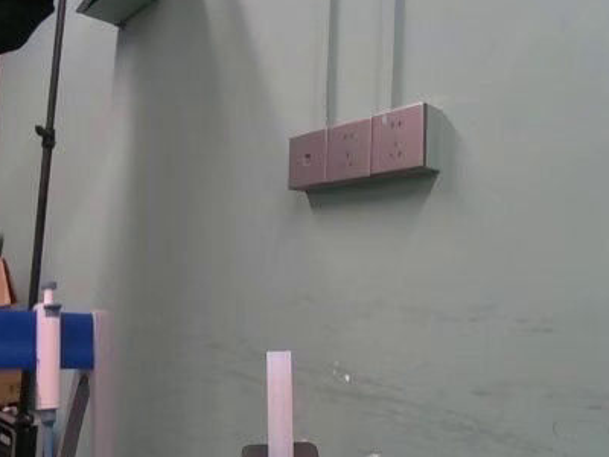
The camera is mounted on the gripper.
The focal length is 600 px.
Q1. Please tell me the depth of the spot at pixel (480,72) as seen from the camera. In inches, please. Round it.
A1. 31 inches

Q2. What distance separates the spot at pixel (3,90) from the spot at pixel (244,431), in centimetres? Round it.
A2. 201 centimetres

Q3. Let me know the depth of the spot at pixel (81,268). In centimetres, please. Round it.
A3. 162 centimetres

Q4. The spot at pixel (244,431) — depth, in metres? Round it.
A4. 1.04 metres

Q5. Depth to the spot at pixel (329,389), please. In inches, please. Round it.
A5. 36 inches

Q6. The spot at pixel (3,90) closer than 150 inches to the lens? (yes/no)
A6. Yes

